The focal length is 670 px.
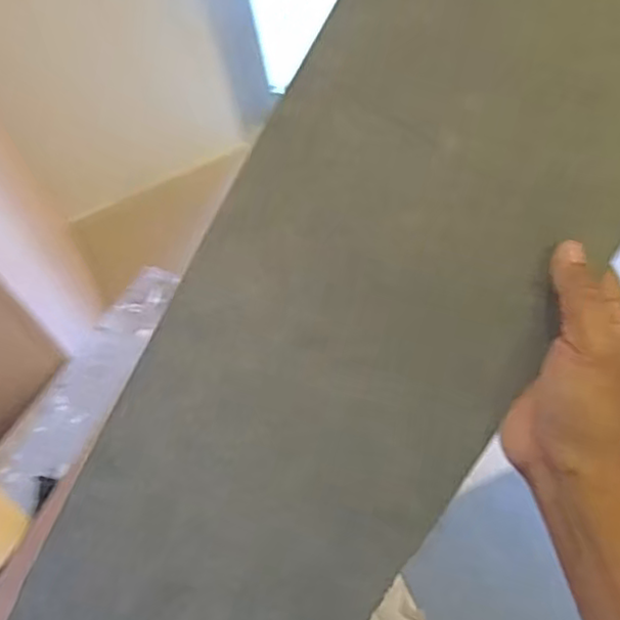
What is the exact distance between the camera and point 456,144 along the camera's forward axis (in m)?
0.377

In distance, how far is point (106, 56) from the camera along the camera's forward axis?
5.622 feet

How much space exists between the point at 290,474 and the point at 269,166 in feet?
0.618

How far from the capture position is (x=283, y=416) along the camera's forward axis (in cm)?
41.6

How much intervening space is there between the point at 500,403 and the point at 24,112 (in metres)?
1.625

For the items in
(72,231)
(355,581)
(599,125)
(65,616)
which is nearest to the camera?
(599,125)

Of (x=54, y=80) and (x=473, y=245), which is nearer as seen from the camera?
(x=473, y=245)

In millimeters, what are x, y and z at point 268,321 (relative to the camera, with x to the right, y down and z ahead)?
(-24, 8, 410)

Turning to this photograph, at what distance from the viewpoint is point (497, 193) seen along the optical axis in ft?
1.229

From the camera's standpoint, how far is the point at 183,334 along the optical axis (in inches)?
16.45

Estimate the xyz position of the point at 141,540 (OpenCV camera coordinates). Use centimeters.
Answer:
(-11.0, 15.3, 44.6)

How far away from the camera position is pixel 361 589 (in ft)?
1.378

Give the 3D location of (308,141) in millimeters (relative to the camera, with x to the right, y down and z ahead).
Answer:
(0, -96, 391)

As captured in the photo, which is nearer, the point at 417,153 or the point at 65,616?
the point at 417,153

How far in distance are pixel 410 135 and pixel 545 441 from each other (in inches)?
7.33

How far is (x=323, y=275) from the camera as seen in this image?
15.79 inches

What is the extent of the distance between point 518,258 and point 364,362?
4.29 inches

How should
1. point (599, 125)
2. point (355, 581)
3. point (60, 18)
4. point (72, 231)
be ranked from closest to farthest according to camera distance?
point (599, 125) → point (355, 581) → point (60, 18) → point (72, 231)

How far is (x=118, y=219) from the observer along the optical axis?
6.213ft

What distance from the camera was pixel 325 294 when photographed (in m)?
0.402

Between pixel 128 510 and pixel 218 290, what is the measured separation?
0.524ft

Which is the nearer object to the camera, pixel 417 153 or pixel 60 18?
pixel 417 153

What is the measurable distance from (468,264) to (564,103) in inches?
4.01
